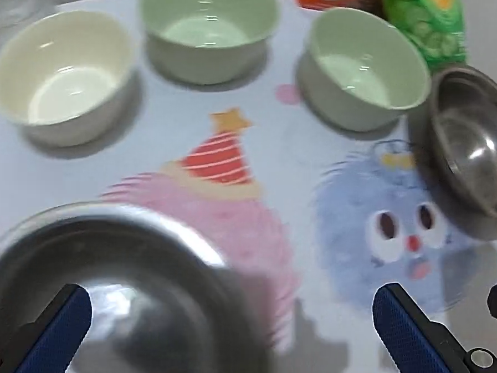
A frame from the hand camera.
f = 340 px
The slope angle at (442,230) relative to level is 0°.
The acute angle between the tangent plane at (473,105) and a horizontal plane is 51°.
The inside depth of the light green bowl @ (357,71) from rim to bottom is 59 millimetres.
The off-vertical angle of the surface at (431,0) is 61°.
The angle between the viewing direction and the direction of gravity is 24°.
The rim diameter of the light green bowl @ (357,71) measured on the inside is 110 millimetres.
